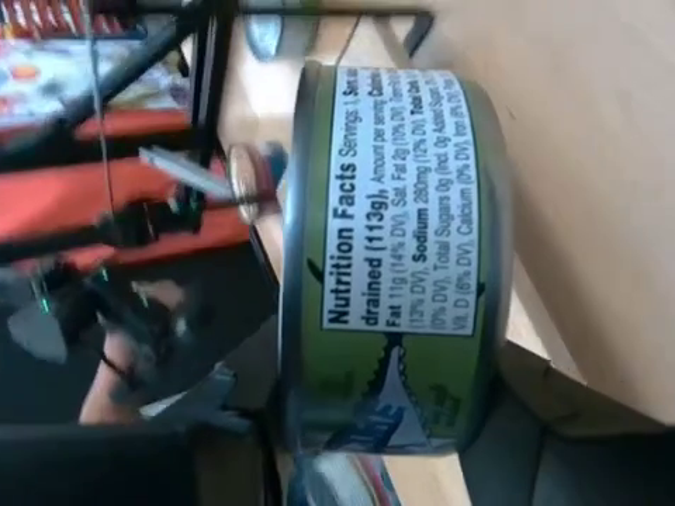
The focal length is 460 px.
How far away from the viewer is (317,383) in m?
0.076

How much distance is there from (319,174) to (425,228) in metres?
0.019

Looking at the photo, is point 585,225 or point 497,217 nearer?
point 497,217

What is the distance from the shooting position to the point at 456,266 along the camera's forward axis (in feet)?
0.241

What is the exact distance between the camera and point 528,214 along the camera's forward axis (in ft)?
0.828

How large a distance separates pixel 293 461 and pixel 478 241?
0.048m

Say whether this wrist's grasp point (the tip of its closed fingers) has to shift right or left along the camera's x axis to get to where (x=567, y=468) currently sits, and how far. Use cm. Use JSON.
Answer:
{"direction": "right", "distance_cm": 2.1}

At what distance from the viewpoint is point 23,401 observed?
1005 millimetres

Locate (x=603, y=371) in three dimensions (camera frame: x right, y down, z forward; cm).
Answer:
(13.3, 5.9, 23.2)

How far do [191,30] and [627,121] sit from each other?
1.477 ft

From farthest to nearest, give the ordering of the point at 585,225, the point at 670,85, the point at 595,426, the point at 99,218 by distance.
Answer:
the point at 99,218 → the point at 585,225 → the point at 670,85 → the point at 595,426

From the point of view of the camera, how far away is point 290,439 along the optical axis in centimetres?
7.3

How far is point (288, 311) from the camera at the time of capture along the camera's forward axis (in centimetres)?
7.3

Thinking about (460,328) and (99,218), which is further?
(99,218)

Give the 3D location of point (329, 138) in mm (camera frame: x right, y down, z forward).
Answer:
(-1, -19, 77)

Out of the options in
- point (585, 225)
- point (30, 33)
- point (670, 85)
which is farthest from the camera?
point (30, 33)

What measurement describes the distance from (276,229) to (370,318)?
499 mm

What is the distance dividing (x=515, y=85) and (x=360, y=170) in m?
0.204

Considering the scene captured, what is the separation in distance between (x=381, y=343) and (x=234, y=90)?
0.591 meters

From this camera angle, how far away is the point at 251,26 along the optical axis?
0.409 metres

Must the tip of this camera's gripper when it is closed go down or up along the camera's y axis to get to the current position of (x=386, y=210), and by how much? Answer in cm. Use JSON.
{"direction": "up", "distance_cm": 2.5}

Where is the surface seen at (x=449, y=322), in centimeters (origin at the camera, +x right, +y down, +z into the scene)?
(1.8, 1.1, 7.4)

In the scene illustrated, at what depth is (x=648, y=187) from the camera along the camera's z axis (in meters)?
0.197

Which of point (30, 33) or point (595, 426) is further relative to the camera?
point (30, 33)

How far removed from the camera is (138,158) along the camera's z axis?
2.095 ft

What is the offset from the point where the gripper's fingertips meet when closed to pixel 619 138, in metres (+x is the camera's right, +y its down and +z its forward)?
(0.116, -0.069, 0.094)

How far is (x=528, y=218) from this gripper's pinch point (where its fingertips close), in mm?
177
